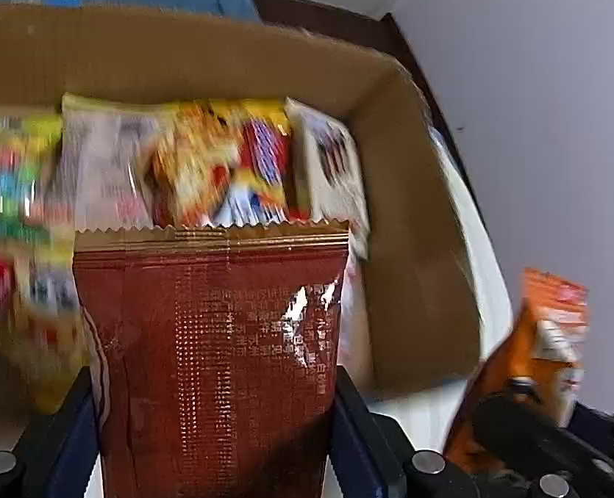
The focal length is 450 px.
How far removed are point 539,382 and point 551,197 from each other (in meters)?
1.66

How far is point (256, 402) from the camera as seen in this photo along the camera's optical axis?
3.86 inches

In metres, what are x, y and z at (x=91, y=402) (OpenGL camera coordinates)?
(-0.048, -0.036, -0.091)

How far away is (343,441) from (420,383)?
0.22 m

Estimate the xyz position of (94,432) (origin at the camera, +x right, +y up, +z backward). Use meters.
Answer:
(-0.048, -0.044, -0.091)

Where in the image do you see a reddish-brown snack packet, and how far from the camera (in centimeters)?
(215,382), 9.6 centimeters

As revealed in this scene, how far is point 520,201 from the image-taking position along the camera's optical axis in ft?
5.42

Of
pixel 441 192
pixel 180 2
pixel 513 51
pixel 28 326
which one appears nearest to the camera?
pixel 28 326

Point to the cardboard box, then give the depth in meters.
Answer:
(421, 228), 0.323 meters

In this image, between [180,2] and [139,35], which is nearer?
[139,35]

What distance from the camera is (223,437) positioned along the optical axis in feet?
0.32

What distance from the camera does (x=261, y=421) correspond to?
0.323ft

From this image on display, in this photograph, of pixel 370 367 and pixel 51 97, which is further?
pixel 370 367

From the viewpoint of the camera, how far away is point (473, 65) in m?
1.72

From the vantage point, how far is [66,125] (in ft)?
0.86

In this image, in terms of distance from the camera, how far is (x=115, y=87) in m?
0.29

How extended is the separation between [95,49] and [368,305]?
278mm

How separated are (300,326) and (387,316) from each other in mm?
255

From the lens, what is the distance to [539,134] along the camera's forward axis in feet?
5.01
